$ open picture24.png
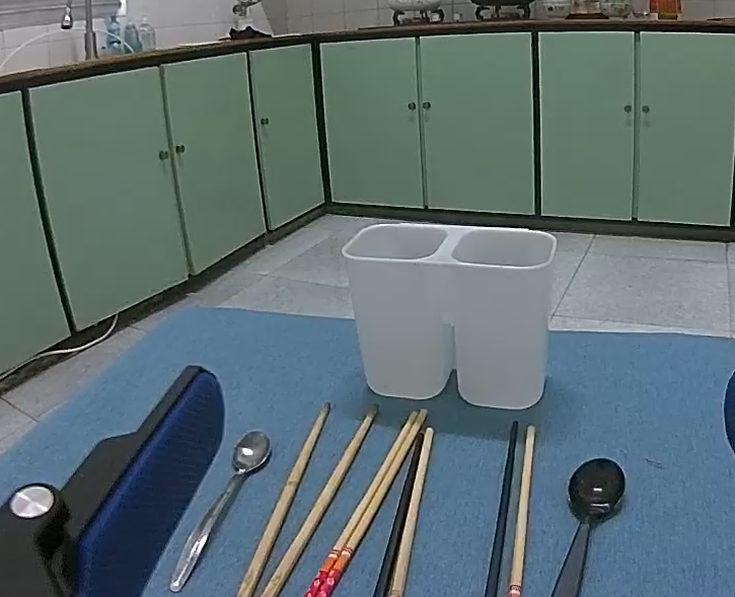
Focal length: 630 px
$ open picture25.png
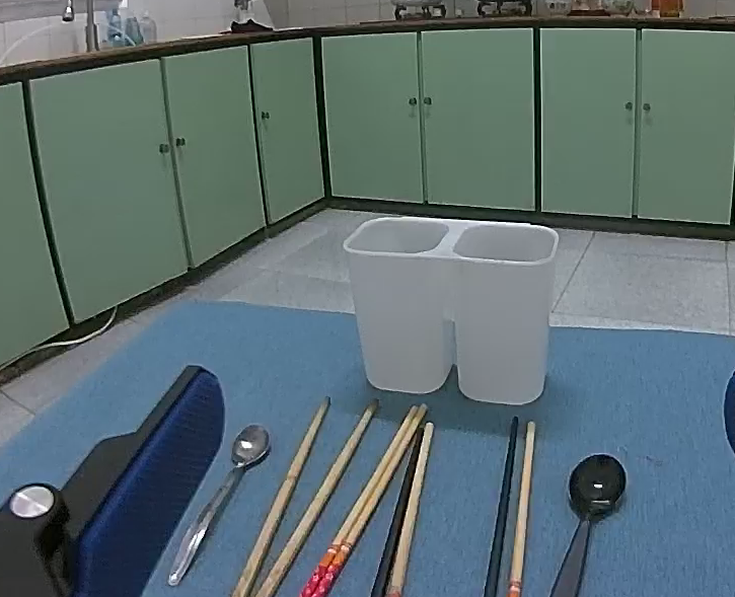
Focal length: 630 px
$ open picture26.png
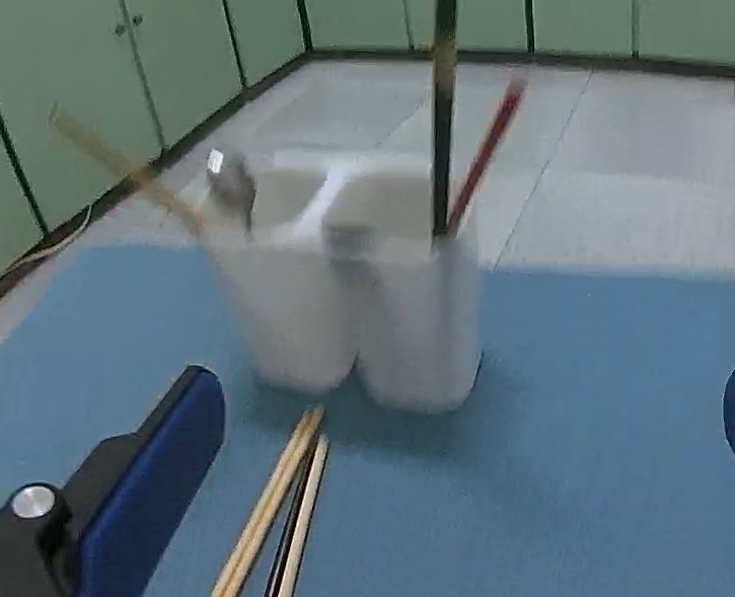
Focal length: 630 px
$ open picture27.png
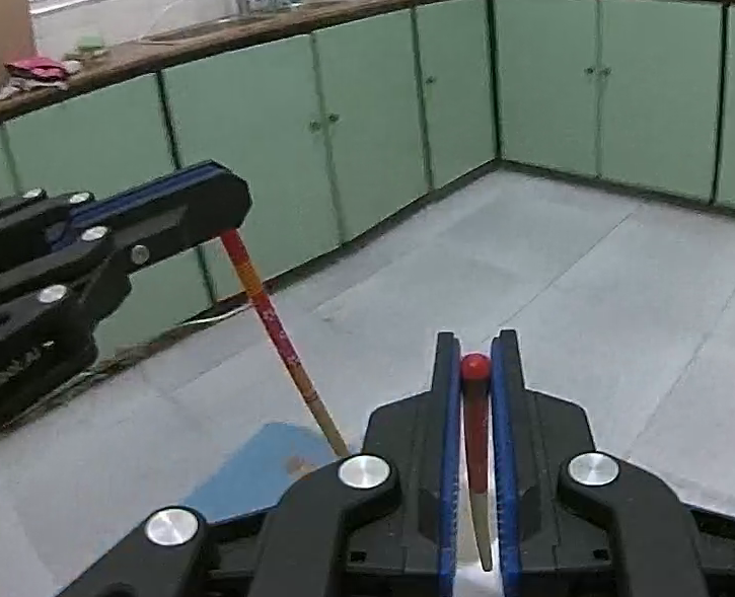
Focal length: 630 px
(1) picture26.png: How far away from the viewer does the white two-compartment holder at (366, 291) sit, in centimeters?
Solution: Approximately 30.0 cm
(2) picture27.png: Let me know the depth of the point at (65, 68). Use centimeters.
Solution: Approximately 129.2 cm
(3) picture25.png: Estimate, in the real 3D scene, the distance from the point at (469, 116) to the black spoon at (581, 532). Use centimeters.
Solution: Approximately 212.8 cm
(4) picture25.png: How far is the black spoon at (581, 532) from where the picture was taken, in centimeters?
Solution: Approximately 33.2 cm
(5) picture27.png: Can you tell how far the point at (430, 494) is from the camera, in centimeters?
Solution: Approximately 8.0 cm
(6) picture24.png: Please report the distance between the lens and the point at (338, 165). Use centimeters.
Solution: Approximately 265.7 cm
